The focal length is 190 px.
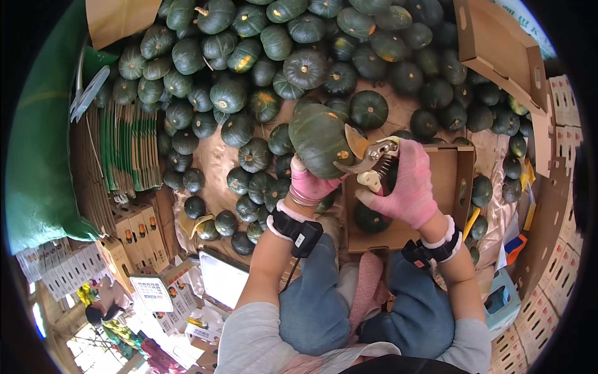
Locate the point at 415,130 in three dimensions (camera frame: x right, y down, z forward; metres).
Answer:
(0.319, -0.156, 0.416)

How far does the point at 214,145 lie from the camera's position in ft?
2.068

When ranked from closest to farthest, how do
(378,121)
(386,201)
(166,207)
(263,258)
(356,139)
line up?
1. (356,139)
2. (386,201)
3. (263,258)
4. (378,121)
5. (166,207)

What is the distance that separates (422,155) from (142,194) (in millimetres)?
948

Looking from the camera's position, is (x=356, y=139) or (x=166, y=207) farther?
(x=166, y=207)

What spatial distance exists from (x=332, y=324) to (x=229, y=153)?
58.0cm

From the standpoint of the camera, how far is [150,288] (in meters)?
0.474

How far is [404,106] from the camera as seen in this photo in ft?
1.429

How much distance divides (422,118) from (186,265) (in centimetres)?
102.7

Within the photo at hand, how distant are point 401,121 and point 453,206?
0.295m

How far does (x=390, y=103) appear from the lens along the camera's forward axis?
0.449 meters

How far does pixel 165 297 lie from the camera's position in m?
0.515

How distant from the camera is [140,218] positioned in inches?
22.31

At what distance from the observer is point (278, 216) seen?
1.111 ft

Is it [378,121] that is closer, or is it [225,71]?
[378,121]

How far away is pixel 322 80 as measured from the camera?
40.6cm

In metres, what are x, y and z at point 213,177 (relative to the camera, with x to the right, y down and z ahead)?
(-0.302, -0.045, 0.661)

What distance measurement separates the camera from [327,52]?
16.42 inches

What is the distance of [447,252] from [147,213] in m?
0.930

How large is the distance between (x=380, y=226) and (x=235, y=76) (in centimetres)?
57.5

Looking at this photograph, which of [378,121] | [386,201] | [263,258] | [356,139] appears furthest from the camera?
[378,121]

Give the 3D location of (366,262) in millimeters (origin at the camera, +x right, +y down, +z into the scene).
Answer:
(197, 203, 475)
